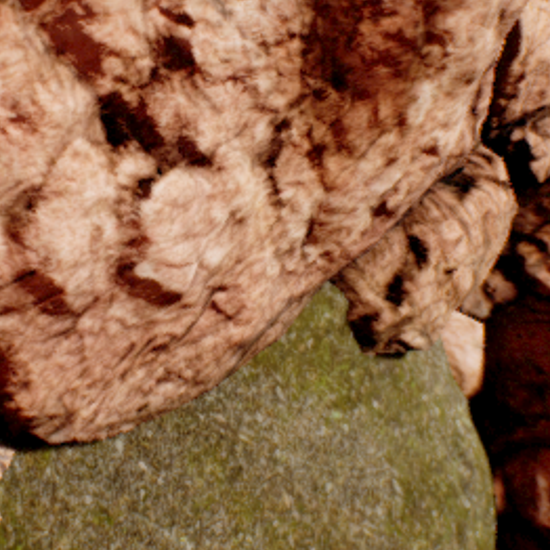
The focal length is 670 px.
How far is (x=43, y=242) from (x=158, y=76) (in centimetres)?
153

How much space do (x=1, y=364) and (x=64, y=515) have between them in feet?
5.57

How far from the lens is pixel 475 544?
8.01 meters

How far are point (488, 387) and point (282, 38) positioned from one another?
527 centimetres

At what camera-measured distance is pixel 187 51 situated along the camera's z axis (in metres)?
4.78

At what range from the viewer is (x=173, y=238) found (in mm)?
5212

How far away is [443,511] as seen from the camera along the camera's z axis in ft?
25.7

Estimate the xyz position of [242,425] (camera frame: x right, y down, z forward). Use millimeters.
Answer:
(-376, 1407, 6827)

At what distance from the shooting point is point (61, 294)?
5.17m

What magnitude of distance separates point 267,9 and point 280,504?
4.64 meters

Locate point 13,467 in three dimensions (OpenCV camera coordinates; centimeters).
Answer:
(-241, 171, 611)

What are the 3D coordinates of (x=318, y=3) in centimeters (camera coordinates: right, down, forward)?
(30, -206, 491)

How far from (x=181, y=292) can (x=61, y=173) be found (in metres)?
1.47

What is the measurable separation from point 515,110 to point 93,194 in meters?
5.82

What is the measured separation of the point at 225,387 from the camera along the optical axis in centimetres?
678

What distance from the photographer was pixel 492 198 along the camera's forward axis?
8515 millimetres

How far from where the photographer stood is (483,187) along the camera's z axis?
8.48m

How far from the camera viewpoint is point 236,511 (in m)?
6.74

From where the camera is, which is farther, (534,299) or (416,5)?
(534,299)
